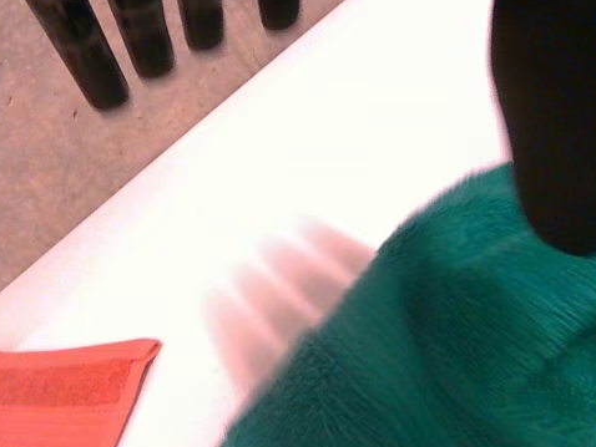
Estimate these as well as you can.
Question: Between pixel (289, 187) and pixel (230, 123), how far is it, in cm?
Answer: 20.8 cm

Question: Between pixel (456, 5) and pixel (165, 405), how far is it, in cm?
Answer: 39.7 cm

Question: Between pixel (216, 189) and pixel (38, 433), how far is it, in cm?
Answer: 22.2 cm

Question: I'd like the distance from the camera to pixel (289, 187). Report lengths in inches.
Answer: 14.2 in

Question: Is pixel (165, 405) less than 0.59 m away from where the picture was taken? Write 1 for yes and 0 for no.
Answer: 1

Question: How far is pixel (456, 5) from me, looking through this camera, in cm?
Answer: 42.9 cm

